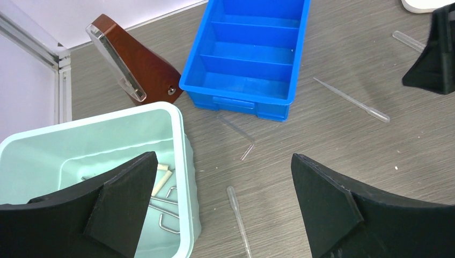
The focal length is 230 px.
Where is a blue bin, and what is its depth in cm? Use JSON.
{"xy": [239, 78], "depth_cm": 48.7}
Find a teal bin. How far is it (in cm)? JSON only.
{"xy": [52, 155], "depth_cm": 40.9}
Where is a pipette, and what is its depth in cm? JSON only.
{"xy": [372, 111], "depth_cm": 42.2}
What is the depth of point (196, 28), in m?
0.561
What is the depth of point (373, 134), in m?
0.409
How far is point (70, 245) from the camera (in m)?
0.068
